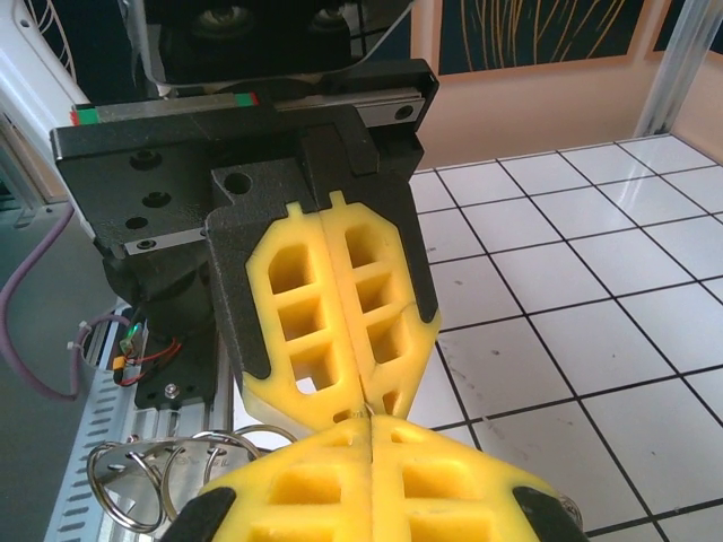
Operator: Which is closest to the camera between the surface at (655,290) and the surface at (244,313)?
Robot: surface at (244,313)
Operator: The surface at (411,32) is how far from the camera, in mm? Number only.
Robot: 617
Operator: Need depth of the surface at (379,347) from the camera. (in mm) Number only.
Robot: 119
